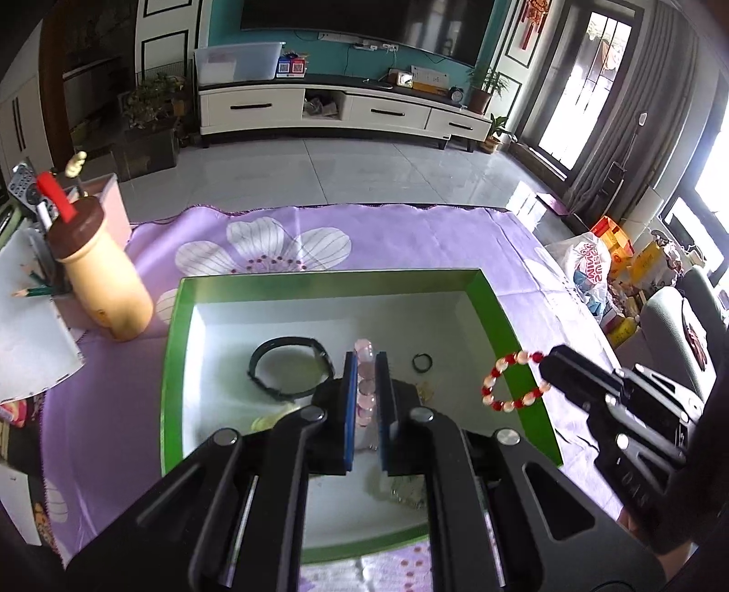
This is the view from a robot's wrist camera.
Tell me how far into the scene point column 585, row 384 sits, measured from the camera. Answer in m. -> 0.107
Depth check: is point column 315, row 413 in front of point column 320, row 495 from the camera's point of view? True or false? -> true
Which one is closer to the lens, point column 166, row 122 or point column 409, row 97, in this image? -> point column 166, row 122
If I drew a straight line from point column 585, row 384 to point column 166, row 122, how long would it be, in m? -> 1.820
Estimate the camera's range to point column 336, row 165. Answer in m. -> 1.393
